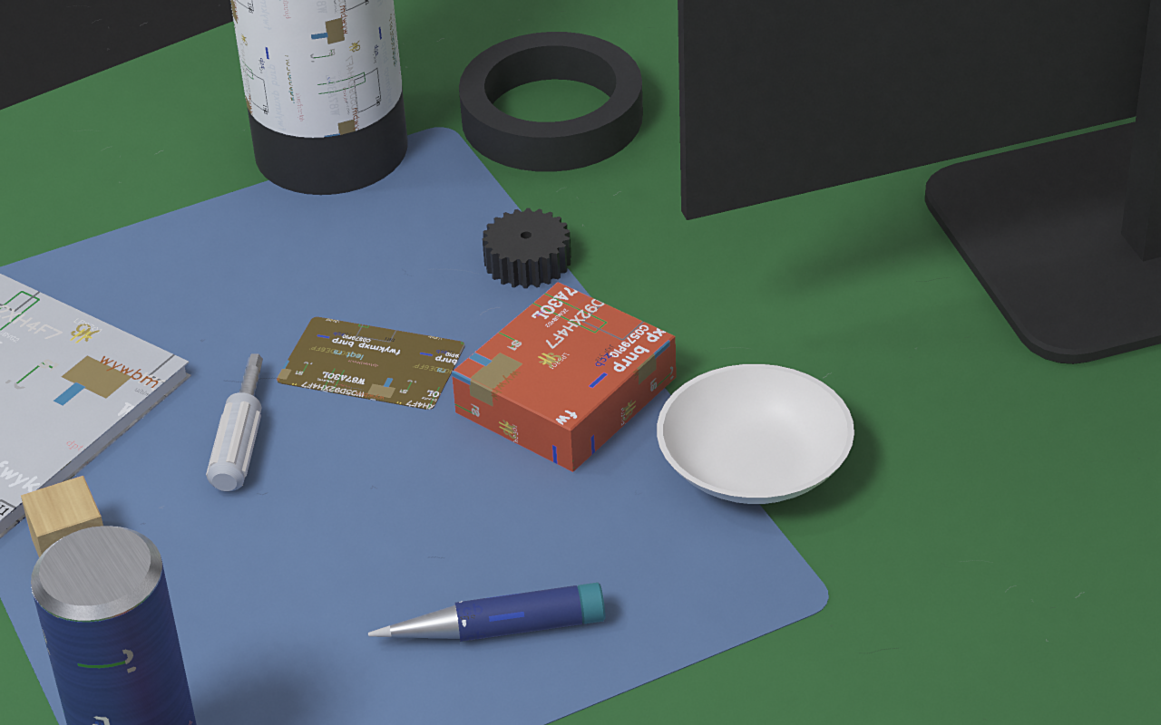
Query: So how far away from us is the bowl at pixel (755, 432) in this picture?
Result: 1.27 metres.
Query: How far is pixel (455, 635) from where the picture was taken?
Result: 1.17 metres.
Query: Is the distance from the camera to pixel (299, 4) smaller than the distance from the camera to the marker at pixel (505, 614)? Return a boolean.
Result: False
Query: Are the camera and the card at pixel (371, 362) less than 1 metre apart? Return a boolean.
Result: False
Query: Quick one: depth of the gear at pixel (526, 247)?
Result: 1.36 metres.
Query: distance camera pixel (226, 7)
Result: 3.16 metres.
Query: Identify the one closer to the camera: pixel (45, 591) or pixel (477, 447).
Result: Pixel (45, 591).
